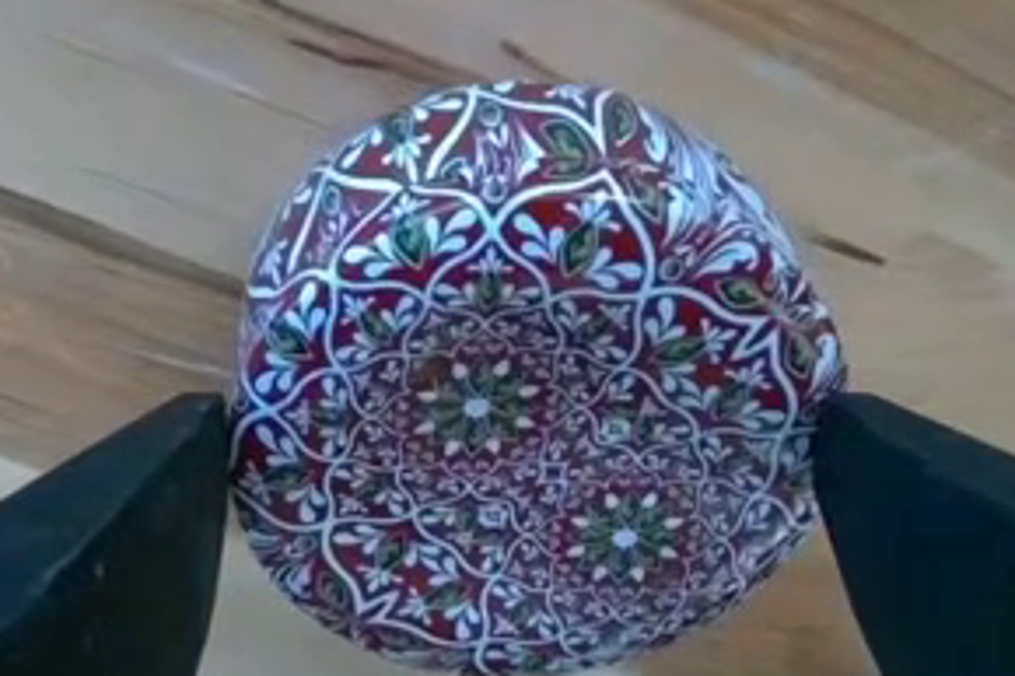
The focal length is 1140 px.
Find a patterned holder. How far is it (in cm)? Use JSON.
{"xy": [526, 383], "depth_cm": 10.4}
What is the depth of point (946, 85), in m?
0.129
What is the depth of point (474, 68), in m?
0.129
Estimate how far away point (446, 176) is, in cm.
10.0
